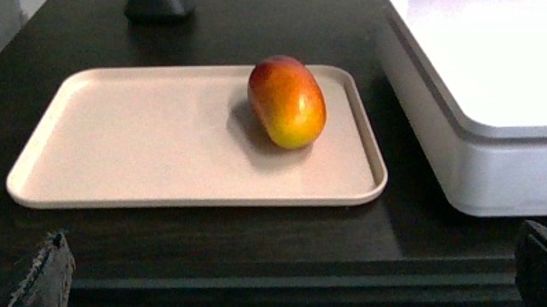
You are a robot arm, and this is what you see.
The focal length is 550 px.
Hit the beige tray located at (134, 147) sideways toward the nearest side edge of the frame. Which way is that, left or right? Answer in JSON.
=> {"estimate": "left"}
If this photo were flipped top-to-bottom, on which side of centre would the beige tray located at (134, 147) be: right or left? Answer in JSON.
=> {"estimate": "left"}
